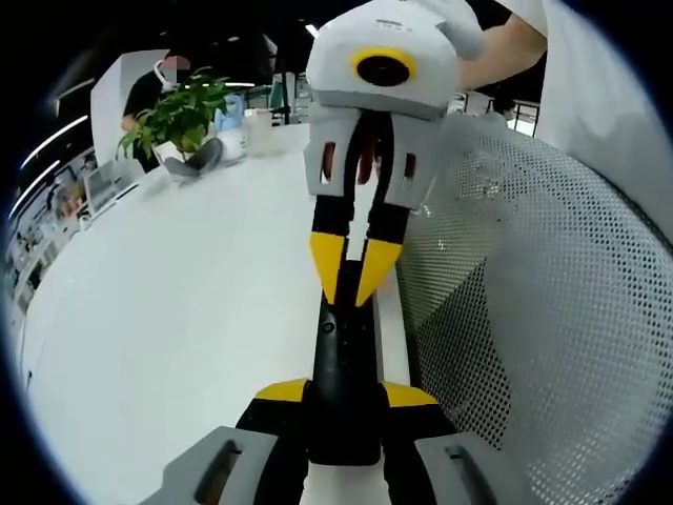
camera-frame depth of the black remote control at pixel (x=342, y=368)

0.116 m.

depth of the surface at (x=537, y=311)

0.122 m.

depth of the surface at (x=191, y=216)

0.288 m.

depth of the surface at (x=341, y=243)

0.134 m.

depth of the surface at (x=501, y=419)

0.110 m.

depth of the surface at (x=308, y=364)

0.137 m.

